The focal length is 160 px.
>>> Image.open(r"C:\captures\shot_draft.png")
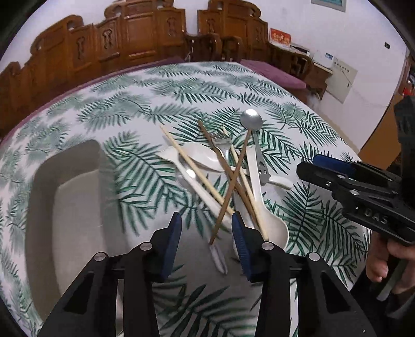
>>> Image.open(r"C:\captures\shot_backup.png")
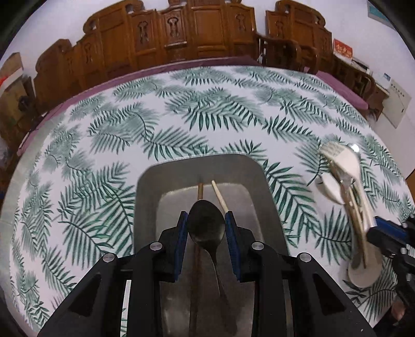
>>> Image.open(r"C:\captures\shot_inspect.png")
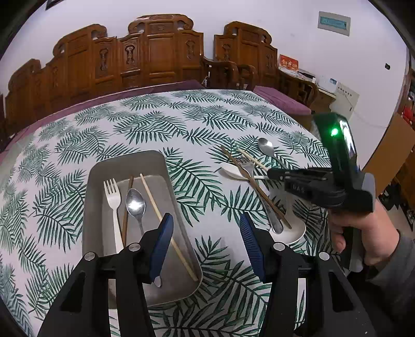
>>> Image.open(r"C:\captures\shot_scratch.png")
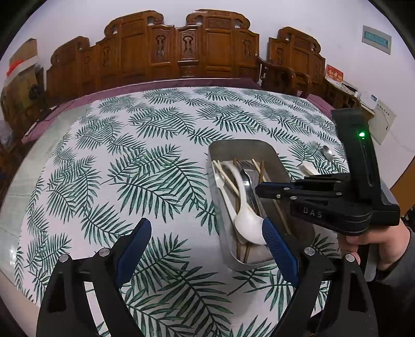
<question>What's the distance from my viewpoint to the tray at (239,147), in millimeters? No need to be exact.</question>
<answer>296</answer>
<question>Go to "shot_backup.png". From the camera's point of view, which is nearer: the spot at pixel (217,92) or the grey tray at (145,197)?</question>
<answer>grey tray at (145,197)</answer>
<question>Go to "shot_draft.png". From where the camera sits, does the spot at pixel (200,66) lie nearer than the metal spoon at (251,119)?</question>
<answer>No.</answer>
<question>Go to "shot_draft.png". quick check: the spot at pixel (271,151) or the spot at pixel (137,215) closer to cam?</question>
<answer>spot at pixel (137,215)</answer>
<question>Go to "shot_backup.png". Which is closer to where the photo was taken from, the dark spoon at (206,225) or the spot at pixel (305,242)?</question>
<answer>dark spoon at (206,225)</answer>
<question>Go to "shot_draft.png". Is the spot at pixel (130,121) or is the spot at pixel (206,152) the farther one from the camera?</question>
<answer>spot at pixel (130,121)</answer>
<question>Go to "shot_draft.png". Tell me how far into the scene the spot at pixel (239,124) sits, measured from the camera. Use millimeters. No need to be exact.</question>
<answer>278</answer>
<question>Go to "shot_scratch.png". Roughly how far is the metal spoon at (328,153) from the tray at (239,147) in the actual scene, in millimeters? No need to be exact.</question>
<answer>285</answer>
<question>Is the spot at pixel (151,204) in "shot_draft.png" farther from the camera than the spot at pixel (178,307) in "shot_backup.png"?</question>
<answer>Yes.</answer>
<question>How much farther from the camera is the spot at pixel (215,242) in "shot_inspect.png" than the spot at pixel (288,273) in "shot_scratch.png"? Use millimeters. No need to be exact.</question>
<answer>135</answer>
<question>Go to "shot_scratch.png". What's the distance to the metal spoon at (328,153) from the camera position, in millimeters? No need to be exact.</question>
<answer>351</answer>
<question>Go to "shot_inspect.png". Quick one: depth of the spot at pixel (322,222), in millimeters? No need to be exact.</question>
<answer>232</answer>
